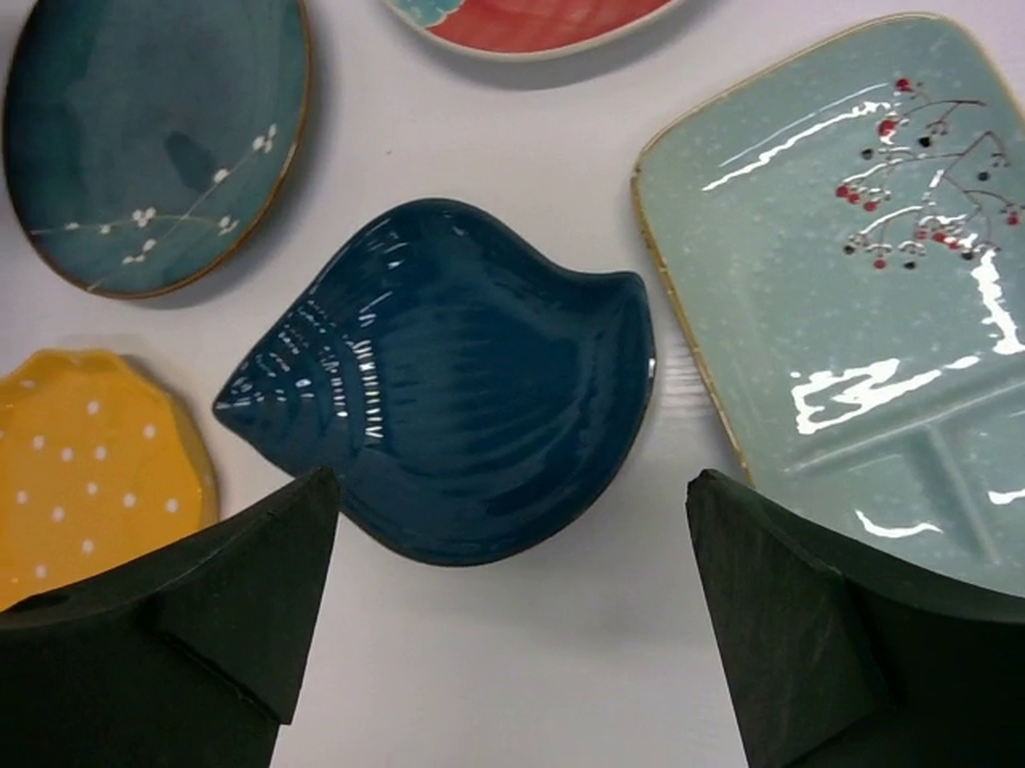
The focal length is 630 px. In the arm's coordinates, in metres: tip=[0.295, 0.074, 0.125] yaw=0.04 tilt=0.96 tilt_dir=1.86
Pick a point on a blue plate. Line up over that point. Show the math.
Blue plate: at (468, 376)
Going straight down, the gripper lands at: (604, 462)
Offset right in the image ≈ -0.064 m
Offset up in the image ≈ 0.038 m
Image right, in the arm's axes = (cos(yaw), sin(yaw)) = (cos(0.04), sin(0.04)) = (0.999, 0.040)
Image up, in the arm's axes = (-sin(yaw), cos(yaw)) = (-0.040, 0.999)
Move = offset right · image right + offset up · image up = -0.064 · (0.999, 0.040) + 0.038 · (-0.040, 0.999) = (-0.065, 0.035) m
Target = tip + move = (0.295, 0.074) + (-0.065, 0.035) = (0.230, 0.109) m
Length of the move = √((-0.065)² + 0.035²) = 0.074 m
Lined up to begin with (within 0.02 m)? 0.074 ≥ 0.02, so no
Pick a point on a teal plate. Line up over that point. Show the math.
Teal plate: at (830, 208)
Going straight down, the gripper lands at: (604, 462)
Offset right in the image ≈ 0.089 m
Offset up in the image ≈ 0.102 m
Image right, in the arm's axes = (cos(yaw), sin(yaw)) = (cos(0.04), sin(0.04)) = (0.999, 0.040)
Image up, in the arm's axes = (-sin(yaw), cos(yaw)) = (-0.040, 0.999)
Move = offset right · image right + offset up · image up = 0.089 · (0.999, 0.040) + 0.102 · (-0.040, 0.999) = (0.085, 0.105) m
Target = tip + move = (0.295, 0.074) + (0.085, 0.105) = (0.380, 0.179) m
Length of the move = √(0.085² + 0.105²) = 0.135 m
Lined up to begin with (within 0.02 m)? 0.135 ≥ 0.02, so no
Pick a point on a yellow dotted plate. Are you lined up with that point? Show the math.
Yellow dotted plate: at (104, 464)
Going straight down, the gripper lands at: (604, 462)
Offset right in the image ≈ -0.295 m
Offset up in the image ≈ -0.006 m
Image right, in the arm's axes = (cos(yaw), sin(yaw)) = (cos(0.04), sin(0.04)) = (0.999, 0.040)
Image up, in the arm's axes = (-sin(yaw), cos(yaw)) = (-0.040, 0.999)
Move = offset right · image right + offset up · image up = -0.295 · (0.999, 0.040) + (-0.006) · (-0.040, 0.999) = (-0.294, -0.018) m
Target = tip + move = (0.295, 0.074) + (-0.294, -0.018) = (0.001, 0.056) m
Length of the move = √((-0.294)² + (-0.018)²) = 0.295 m
Lined up (within 0.02 m)? 0.295 ≥ 0.02, so no
